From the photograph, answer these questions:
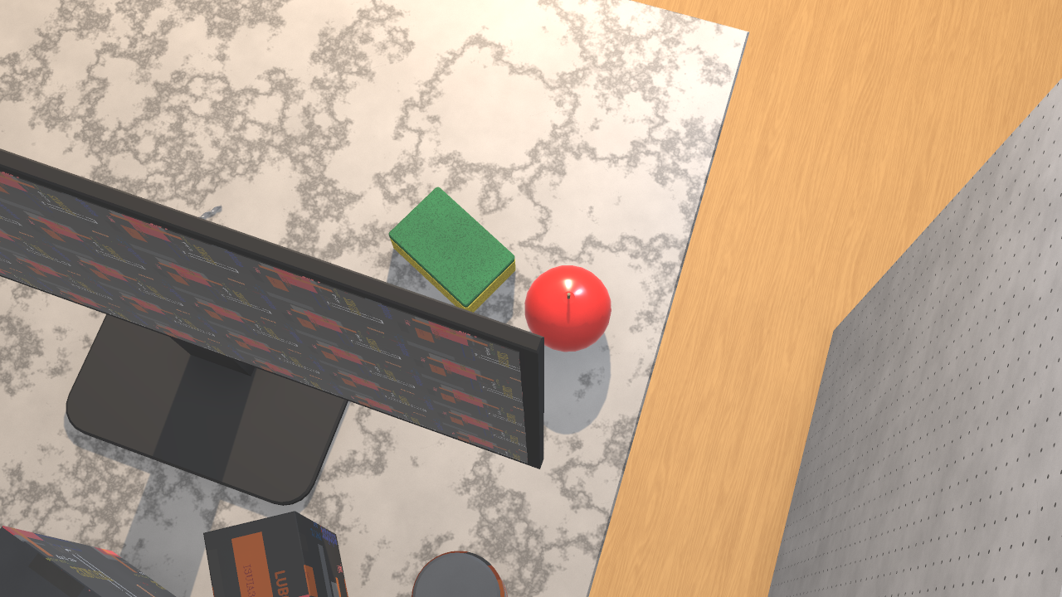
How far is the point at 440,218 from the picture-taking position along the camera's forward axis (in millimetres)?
1041

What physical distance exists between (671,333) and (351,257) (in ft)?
3.01

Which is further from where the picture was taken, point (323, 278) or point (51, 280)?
point (51, 280)

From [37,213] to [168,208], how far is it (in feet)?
0.39

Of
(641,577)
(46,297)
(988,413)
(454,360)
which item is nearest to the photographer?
(454,360)

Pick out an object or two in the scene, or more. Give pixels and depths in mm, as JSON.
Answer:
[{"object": "monitor", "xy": [257, 327], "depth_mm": 726}]

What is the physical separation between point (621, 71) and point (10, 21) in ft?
1.84

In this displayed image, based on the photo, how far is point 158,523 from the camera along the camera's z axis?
3.310ft

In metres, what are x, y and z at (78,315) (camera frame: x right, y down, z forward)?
(-0.386, 0.015, 1.058)

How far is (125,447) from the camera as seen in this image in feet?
3.34

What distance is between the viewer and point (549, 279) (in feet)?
3.28

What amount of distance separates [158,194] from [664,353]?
0.98 m

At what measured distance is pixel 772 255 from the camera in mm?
1937

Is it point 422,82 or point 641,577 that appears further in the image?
point 641,577

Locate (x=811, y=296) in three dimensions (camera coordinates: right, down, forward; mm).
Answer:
(433, -3, 1918)

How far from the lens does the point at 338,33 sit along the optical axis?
3.703 ft

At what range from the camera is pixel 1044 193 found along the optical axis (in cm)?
101.6

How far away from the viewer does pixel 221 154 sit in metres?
1.10
